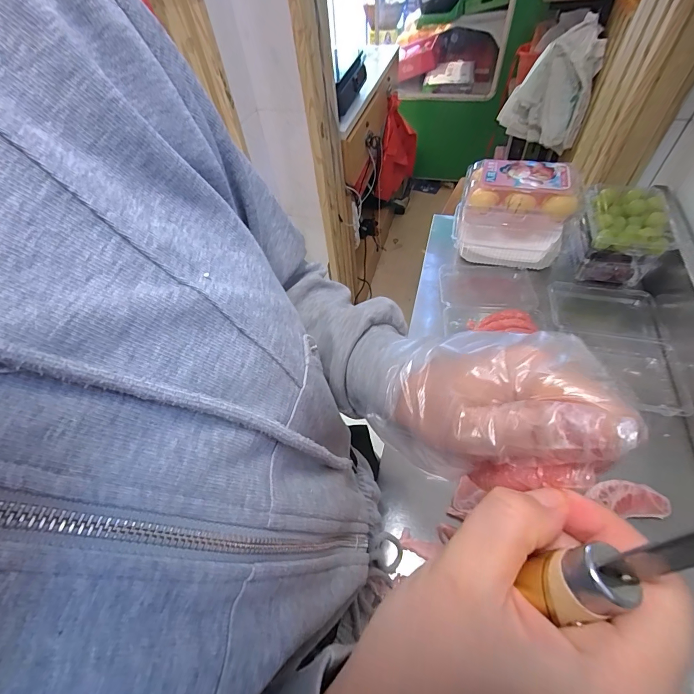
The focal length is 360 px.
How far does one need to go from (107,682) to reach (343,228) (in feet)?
4.00

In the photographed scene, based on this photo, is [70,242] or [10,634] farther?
[70,242]

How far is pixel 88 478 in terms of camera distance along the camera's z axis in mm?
108

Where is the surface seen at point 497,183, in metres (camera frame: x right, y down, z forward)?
(0.275, -0.299, 0.649)

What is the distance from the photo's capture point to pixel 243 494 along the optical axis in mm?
141

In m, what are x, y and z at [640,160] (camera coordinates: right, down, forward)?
(0.621, -0.395, 0.751)

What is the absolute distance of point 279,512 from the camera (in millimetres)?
153

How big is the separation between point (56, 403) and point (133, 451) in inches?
1.06

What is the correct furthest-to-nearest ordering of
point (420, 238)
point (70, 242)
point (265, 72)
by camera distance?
1. point (420, 238)
2. point (265, 72)
3. point (70, 242)

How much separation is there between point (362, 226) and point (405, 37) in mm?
1452

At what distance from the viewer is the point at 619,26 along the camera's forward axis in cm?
106.1

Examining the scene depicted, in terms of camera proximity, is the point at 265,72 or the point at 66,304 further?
the point at 265,72

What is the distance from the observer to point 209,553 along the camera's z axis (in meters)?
0.13

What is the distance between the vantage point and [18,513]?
9.8 centimetres

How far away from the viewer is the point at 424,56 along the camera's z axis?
199.3 cm

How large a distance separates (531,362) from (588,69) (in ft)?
5.21

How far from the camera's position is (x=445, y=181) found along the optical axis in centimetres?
221.9

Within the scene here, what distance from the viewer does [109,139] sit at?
0.13 m

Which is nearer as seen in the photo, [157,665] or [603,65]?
[157,665]

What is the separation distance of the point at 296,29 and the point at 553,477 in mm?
953

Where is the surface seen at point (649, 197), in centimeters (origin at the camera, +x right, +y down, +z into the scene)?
(54.2, -26.9, 63.7)

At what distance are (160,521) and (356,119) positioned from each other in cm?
128.7

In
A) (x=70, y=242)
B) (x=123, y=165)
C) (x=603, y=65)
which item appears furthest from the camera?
(x=603, y=65)
